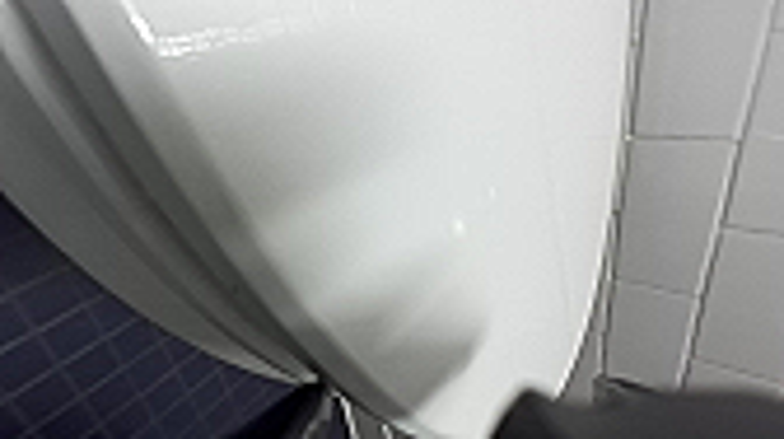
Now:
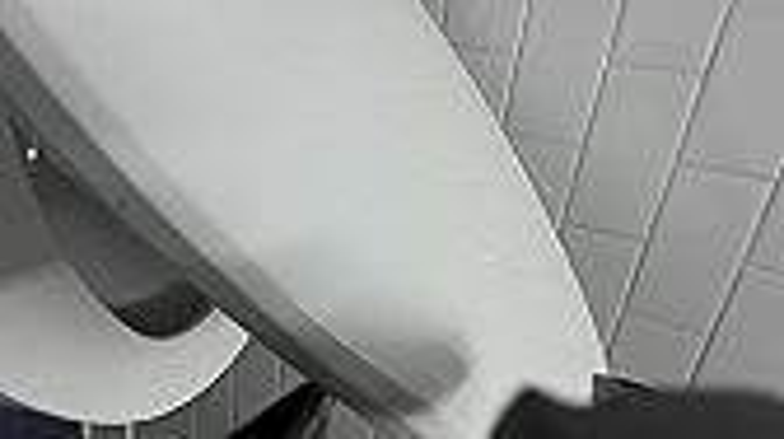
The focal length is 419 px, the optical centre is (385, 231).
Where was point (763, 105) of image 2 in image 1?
out of view
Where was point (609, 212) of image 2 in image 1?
out of view
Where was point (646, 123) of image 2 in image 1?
out of view
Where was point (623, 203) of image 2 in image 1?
out of view
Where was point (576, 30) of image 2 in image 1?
out of view
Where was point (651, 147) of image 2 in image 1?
out of view
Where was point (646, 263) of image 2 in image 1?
out of view
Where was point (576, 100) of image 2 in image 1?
out of view
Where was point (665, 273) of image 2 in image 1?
out of view
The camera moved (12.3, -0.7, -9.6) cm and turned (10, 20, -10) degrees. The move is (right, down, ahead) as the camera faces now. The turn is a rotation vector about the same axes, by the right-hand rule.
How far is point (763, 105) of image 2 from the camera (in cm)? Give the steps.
Match in image 1: out of view, so can't triangulate
Depth: about 35.4 cm
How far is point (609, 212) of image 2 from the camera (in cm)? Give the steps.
Match in image 1: out of view, so can't triangulate
Depth: about 42.8 cm
